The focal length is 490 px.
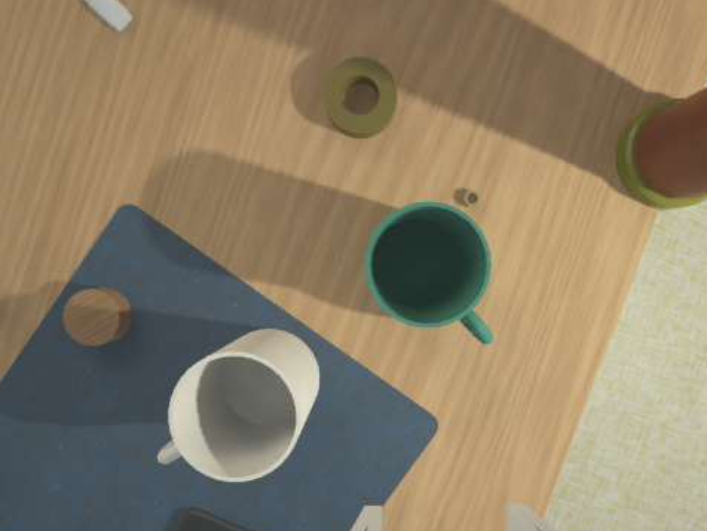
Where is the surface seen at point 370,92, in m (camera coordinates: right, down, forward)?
(0.016, -0.148, 0.424)

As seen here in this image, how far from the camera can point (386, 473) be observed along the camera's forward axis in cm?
42.7

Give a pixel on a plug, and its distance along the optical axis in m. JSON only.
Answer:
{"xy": [107, 6], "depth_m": 0.427}

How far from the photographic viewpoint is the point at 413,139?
422 millimetres

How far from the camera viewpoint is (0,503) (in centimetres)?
44.6

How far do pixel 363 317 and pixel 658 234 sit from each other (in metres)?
0.89

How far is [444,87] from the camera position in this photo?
1.379 ft

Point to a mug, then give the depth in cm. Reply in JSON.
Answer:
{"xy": [242, 406], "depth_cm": 42.9}

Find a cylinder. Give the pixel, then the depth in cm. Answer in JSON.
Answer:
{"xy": [97, 316], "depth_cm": 41.7}

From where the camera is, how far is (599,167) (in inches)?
16.30

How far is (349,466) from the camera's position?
428 mm

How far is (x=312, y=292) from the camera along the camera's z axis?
1.407ft

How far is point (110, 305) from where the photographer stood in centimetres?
41.7

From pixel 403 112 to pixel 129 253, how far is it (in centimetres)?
26.7

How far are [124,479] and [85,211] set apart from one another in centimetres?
23.9

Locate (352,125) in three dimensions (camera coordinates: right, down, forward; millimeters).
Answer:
(0, -115, 406)

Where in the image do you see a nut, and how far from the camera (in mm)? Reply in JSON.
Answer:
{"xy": [476, 195], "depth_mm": 415}
